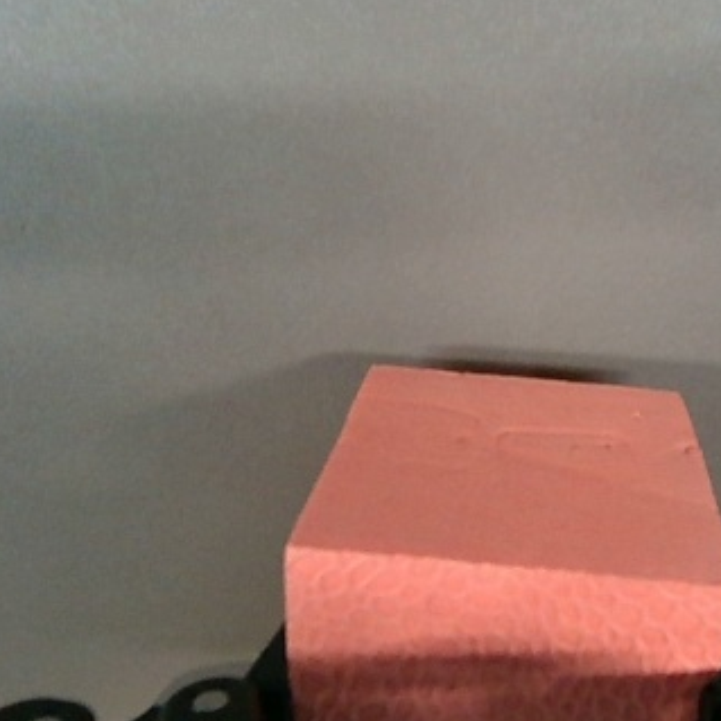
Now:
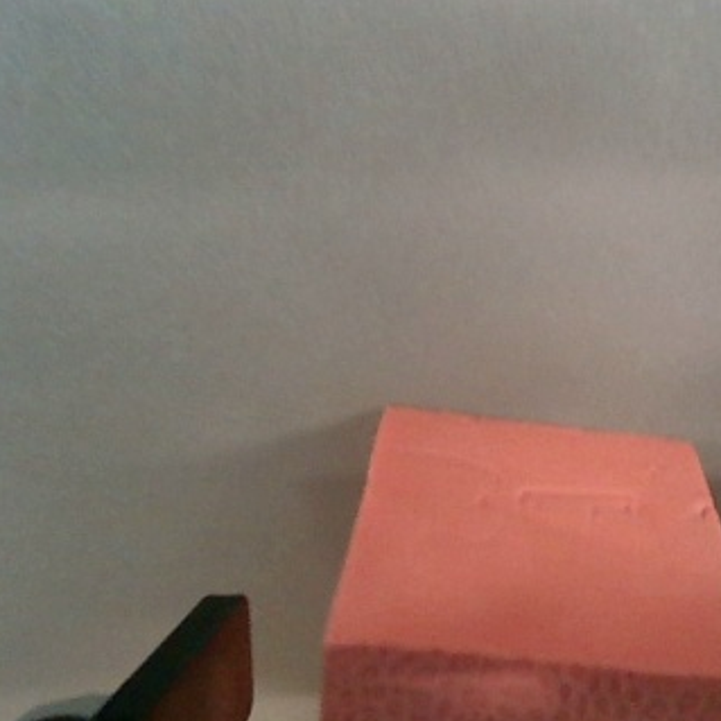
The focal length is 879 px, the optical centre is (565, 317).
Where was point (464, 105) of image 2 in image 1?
[391, 210]
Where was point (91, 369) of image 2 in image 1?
[77, 443]
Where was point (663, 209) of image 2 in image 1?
[560, 289]
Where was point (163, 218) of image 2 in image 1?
[141, 311]
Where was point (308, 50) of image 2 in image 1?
[261, 172]
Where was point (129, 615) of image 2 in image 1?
[109, 665]
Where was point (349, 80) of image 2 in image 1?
[295, 194]
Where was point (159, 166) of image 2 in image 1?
[137, 268]
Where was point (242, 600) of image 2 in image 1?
on the gripper
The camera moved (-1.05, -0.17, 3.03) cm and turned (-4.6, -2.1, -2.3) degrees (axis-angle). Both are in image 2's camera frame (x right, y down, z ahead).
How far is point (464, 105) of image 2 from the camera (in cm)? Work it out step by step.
Same point in image 1: (391, 210)
Lens distortion: small
Corrected for the turn = (391, 210) rotated by (4.6, 2.1, 2.3) degrees = (428, 132)
Disparity in x = 428 − 464 = -36 px
Pixels from centre = 428 − 565 = -137 px
Depth = (focal length × move right − pixels from centre × move ahead) / disparity = (879 × (-1.05) − (-137) × 3.03) / (-36) = (-922.95 − (-415.11)) / (-36) = -507.84 / (-36) = 14.1 cm
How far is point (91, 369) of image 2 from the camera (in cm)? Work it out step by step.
Same point in image 1: (77, 443)
Lens distortion: small
Corrected for the turn = (77, 443) rotated by (4.6, 2.1, 2.3) degrees = (119, 351)
Disparity in x = 119 − 91 = 28 px
Pixels from centre = 119 − 565 = -446 px
Depth = (focal length × move right − pixels from centre × move ahead) / disparity = (879 × (-1.05) − (-446) × 3.03) / 28 = (-922.95 − (-1351.38)) / 28 = 428.43 / 28 = 15.3 cm
